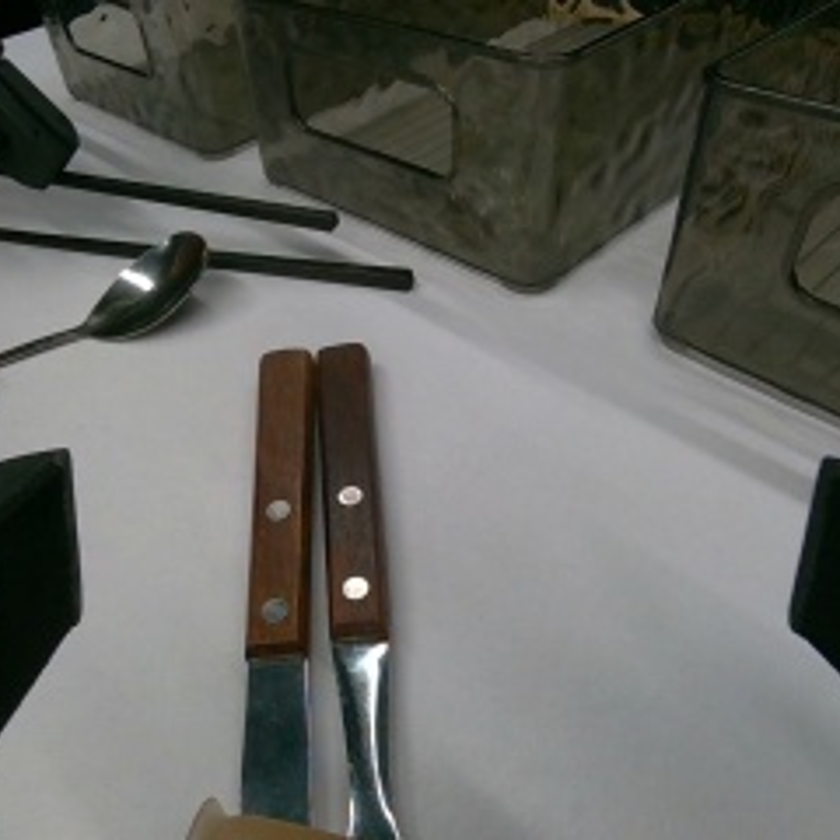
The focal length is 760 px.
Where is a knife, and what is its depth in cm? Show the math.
Position in the image: (278, 628)
Opposite edges: (248, 587), (308, 588)
Span in the image = √((308 − 248)² + (588 − 587)²) = 60 px
Real span ≈ 1.3 cm
Depth = focal length × real span ÷ span in the image = 760 × 1.3 ÷ 60 = 16.5 cm
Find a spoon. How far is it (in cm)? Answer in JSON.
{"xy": [148, 292], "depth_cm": 25.4}
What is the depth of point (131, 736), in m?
0.16
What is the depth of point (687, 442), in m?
0.20
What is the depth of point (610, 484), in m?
0.19
